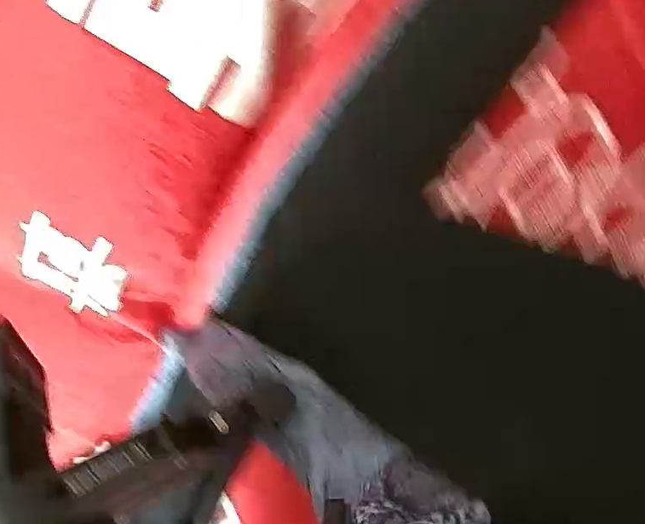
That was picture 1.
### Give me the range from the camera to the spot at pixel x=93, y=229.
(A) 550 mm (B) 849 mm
A

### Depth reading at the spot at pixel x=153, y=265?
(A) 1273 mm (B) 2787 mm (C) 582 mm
C

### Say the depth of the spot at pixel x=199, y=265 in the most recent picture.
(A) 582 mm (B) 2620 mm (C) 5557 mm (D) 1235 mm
A

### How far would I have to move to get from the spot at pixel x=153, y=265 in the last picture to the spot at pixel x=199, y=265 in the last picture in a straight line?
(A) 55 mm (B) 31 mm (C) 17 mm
A

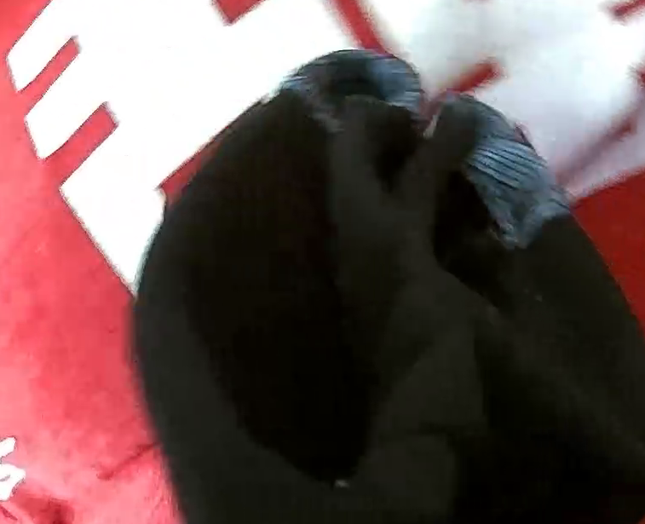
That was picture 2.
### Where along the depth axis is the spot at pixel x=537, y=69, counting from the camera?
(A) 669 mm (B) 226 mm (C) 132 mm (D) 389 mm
B

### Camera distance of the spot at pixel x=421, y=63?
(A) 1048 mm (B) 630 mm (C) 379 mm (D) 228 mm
D

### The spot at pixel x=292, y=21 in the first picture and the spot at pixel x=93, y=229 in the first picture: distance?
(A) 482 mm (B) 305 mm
B

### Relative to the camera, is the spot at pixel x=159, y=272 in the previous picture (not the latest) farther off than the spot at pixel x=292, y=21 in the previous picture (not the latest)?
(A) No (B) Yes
B

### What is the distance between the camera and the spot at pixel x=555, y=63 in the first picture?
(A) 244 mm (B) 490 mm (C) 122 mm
A

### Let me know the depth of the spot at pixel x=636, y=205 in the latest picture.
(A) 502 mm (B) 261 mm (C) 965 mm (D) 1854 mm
B

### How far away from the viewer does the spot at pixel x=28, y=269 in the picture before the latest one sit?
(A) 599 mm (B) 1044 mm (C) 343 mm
A

